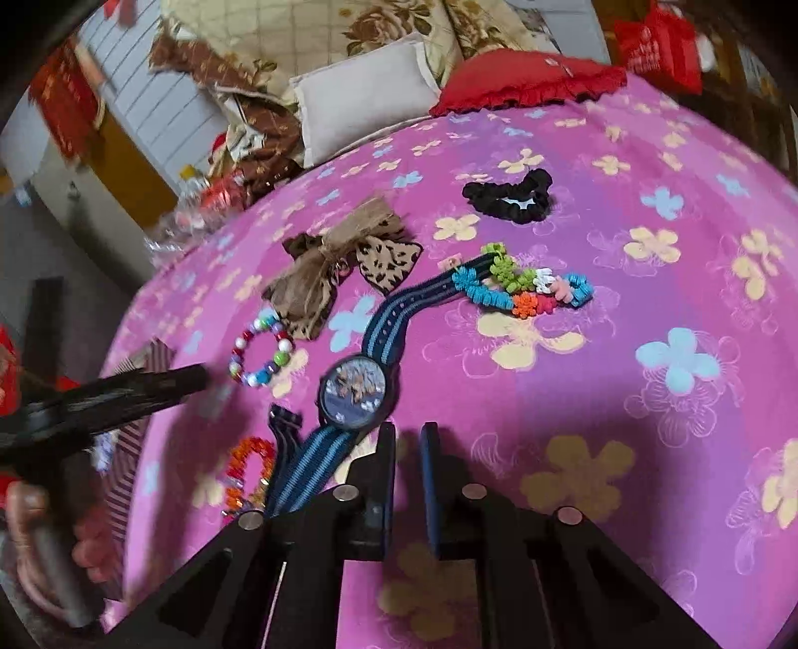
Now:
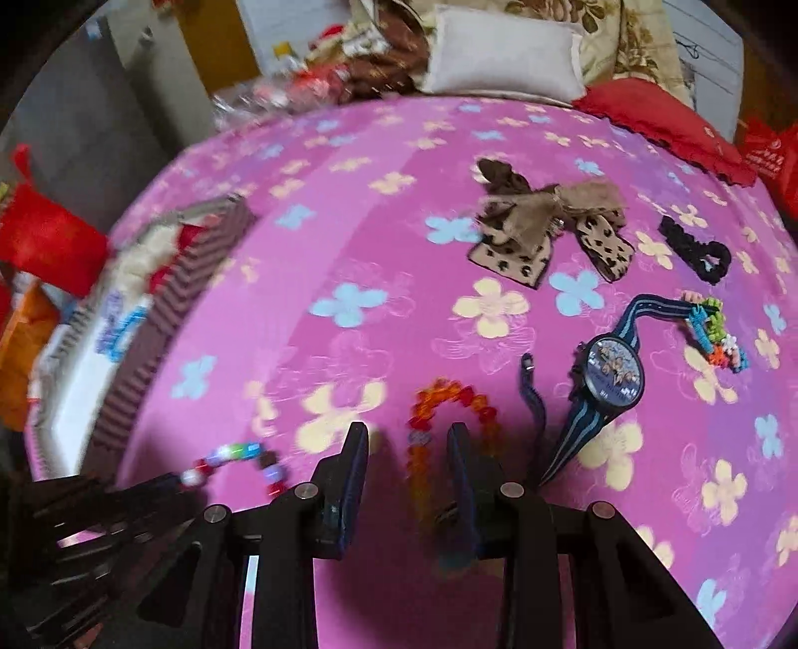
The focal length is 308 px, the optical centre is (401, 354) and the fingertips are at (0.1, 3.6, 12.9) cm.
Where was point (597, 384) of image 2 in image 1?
[333, 409]
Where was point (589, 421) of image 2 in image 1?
[328, 447]
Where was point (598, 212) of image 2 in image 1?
[364, 235]
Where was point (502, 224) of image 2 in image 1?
[284, 298]
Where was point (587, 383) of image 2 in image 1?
[325, 412]
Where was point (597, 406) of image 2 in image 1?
[344, 429]
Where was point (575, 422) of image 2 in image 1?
[310, 454]
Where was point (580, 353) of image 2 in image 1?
[321, 387]
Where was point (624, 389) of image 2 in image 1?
[365, 403]
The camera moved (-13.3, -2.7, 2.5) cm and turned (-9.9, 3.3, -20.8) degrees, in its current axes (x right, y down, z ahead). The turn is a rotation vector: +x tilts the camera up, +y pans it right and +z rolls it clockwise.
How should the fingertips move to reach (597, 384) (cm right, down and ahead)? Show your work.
Same point in image 1: (333, 409)
Lens distortion: too large to triangulate
Depth by eye: about 11.9 cm
Right of the camera: about 8.9 cm
Down from the camera: about 1.4 cm
Offset = (right, down, depth) - fingertips = (8.9, 1.4, 11.9) - (0.1, 3.6, 12.9) = (8.8, -2.2, -1.0) cm
Would closing now pinch that exact spot? no
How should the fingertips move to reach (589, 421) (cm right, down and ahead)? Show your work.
Same point in image 1: (328, 447)
Lens distortion: too large to triangulate
Depth by eye: about 11.7 cm
Right of the camera: about 8.4 cm
Down from the camera: about 3.0 cm
Offset = (right, down, depth) - fingertips = (8.4, 3.0, 11.7) - (0.1, 3.6, 12.9) = (8.3, -0.6, -1.2) cm
Would closing now pinch that exact spot? no
